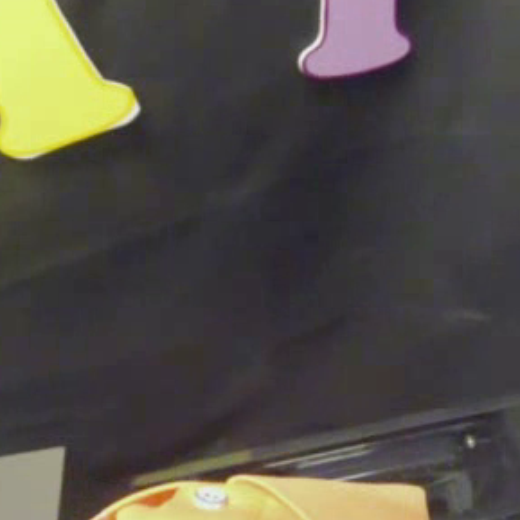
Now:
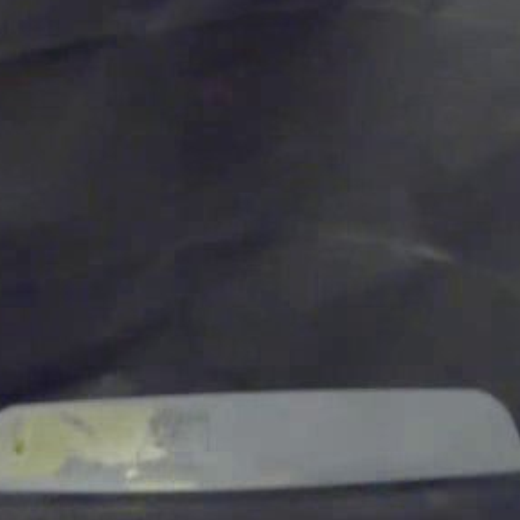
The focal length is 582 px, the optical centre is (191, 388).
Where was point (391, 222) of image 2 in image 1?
[436, 300]
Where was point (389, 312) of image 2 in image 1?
[445, 362]
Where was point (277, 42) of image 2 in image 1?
[333, 192]
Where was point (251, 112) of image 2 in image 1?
[320, 245]
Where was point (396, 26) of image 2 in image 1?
[421, 163]
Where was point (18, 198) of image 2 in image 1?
[150, 331]
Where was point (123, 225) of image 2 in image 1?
[233, 336]
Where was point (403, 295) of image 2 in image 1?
[454, 349]
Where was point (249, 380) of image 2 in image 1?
[341, 424]
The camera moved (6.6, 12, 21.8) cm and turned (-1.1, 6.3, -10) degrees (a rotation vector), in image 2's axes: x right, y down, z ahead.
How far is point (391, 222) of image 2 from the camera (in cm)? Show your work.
In image 1: (436, 300)
Lens distortion: too large to triangulate
Estimated depth ≈ 65.4 cm
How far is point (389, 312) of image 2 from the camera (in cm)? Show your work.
In image 1: (445, 362)
Lens distortion: too large to triangulate
Estimated depth ≈ 77.5 cm
